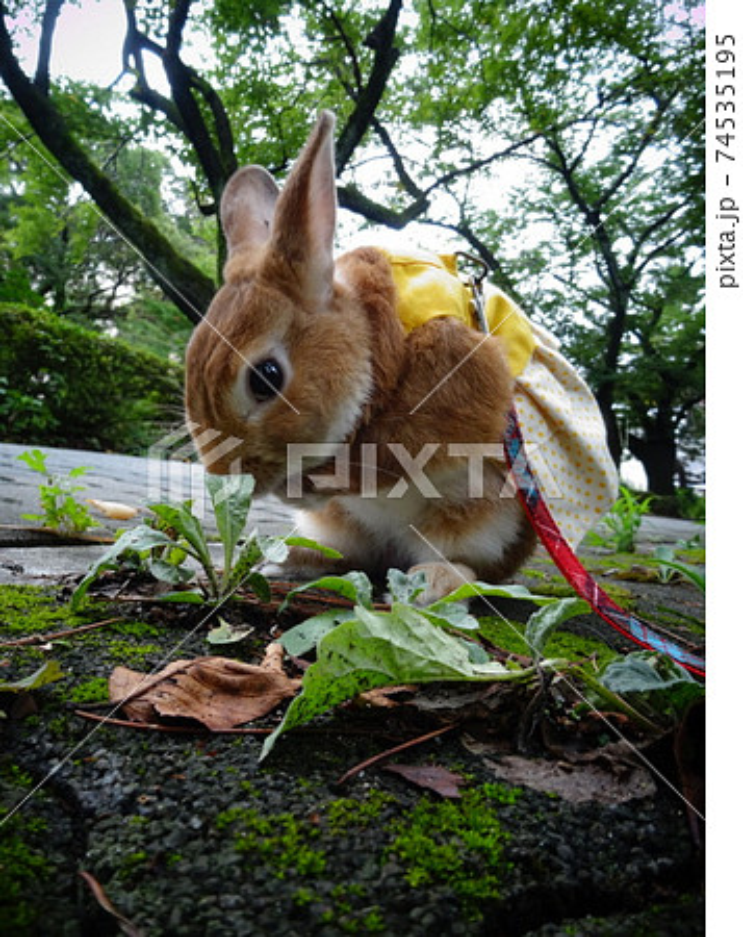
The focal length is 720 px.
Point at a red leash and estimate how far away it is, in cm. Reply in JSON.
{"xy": [577, 567], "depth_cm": 24.2}
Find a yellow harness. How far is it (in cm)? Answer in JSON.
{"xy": [456, 300], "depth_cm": 31.3}
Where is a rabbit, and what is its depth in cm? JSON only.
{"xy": [352, 392], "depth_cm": 28.0}
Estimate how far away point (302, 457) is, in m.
0.28
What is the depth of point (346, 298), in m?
0.30
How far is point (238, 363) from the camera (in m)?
0.27
